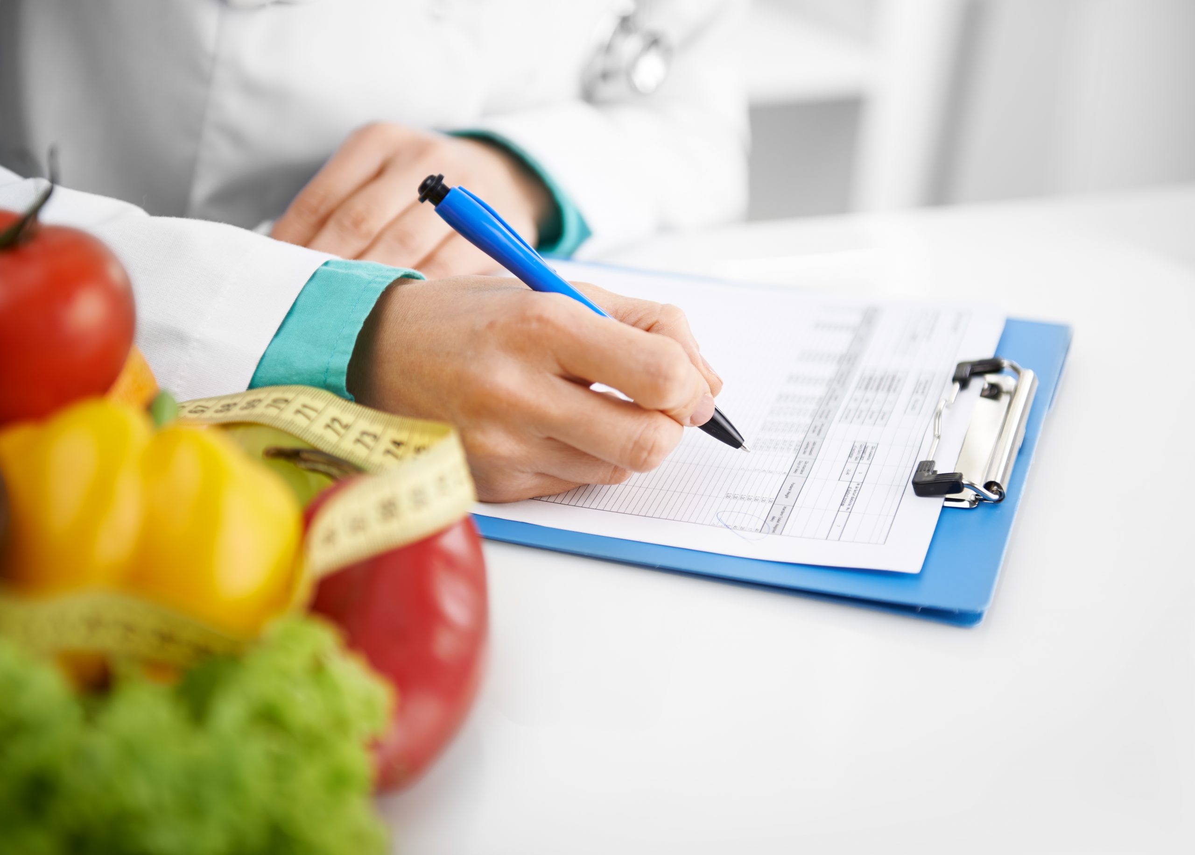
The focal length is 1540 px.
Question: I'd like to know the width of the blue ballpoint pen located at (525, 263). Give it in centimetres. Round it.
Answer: 1

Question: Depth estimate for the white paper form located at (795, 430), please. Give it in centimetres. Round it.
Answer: 62

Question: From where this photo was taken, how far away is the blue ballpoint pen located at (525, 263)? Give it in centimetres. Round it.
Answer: 60

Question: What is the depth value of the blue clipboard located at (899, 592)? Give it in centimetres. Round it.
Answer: 52

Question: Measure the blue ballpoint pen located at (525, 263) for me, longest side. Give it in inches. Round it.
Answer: 6

